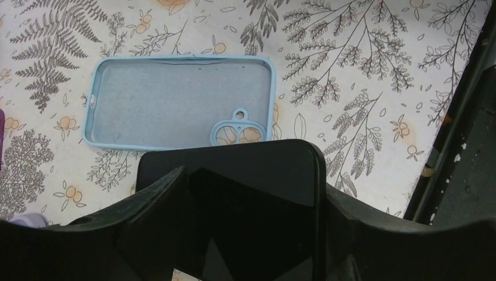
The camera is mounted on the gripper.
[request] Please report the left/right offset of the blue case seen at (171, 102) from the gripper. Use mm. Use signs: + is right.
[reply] -61
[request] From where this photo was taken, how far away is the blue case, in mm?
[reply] 201
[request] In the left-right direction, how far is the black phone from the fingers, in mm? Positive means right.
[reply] +4
